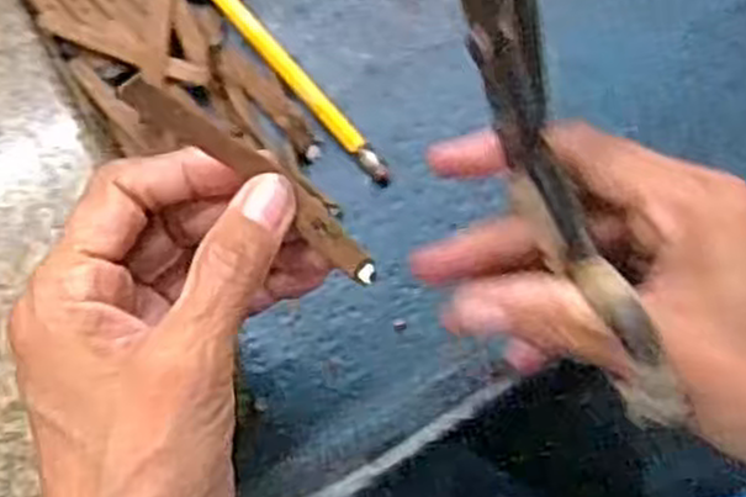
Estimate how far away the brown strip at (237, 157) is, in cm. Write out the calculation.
Opposite edges: (129, 80), (374, 266)
Real span ≈ 8.7 cm
Span in pixels = √((374 - 129)² + (266 - 80)²) = 308 px
Focal length ≈ 960 px
Distance from the camera = focal length · real span / span in pixels = 960 · 8.7 / 308 = 27.1 cm
